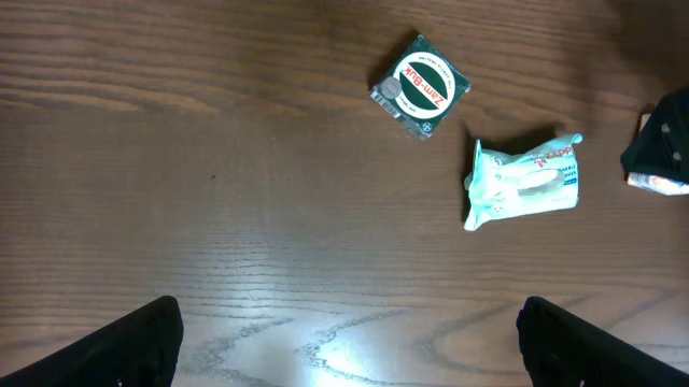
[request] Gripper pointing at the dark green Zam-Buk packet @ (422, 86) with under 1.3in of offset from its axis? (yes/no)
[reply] No.
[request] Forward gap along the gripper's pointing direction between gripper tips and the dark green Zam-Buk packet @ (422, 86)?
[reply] Close to 23.7cm.
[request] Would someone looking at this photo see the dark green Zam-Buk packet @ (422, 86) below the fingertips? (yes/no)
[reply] No.
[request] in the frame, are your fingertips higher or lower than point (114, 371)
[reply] In the frame, the fingertips appear higher than point (114, 371).
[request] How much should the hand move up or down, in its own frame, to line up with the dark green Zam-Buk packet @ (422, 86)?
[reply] It's 2.4cm up in the gripper's frame.
